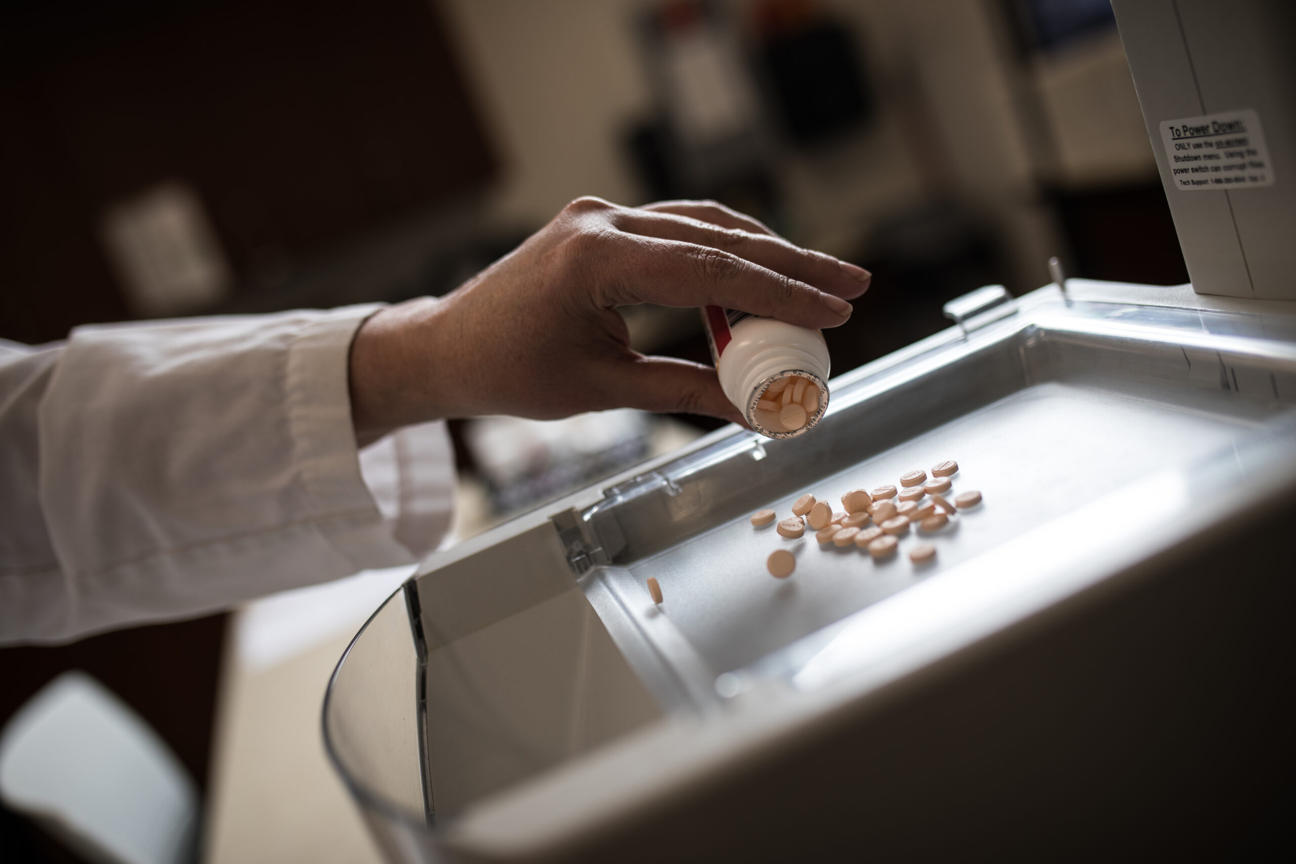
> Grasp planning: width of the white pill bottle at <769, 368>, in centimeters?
3.8cm
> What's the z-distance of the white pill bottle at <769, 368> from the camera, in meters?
0.423m
